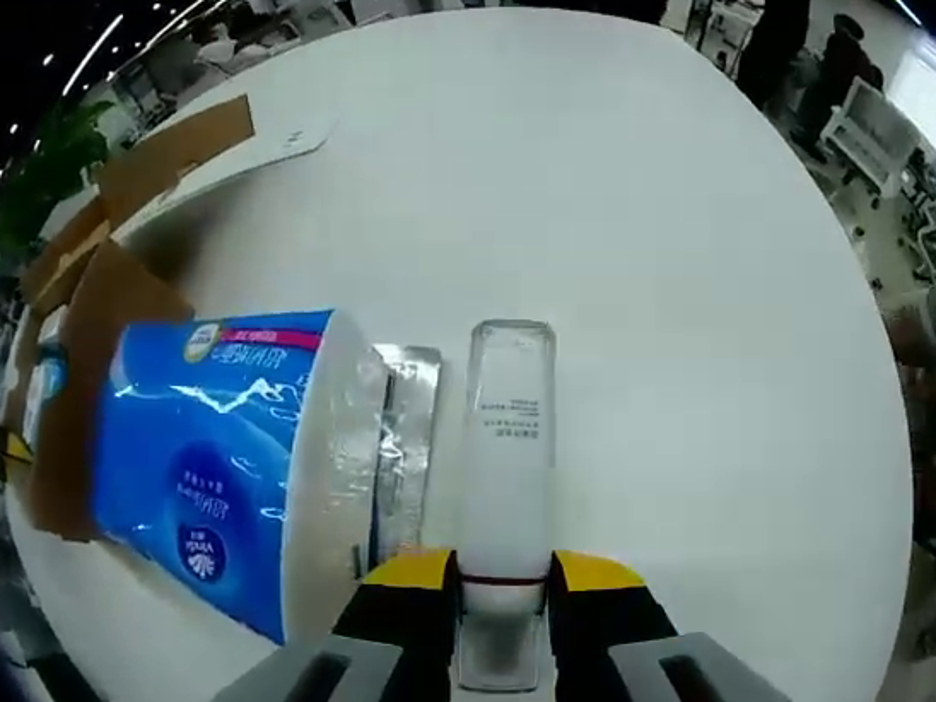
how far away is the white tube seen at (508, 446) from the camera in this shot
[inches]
3.9 in

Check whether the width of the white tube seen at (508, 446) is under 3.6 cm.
yep

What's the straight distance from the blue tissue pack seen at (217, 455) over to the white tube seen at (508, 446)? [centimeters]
8.0 cm

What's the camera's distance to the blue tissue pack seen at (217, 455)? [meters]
0.073 m

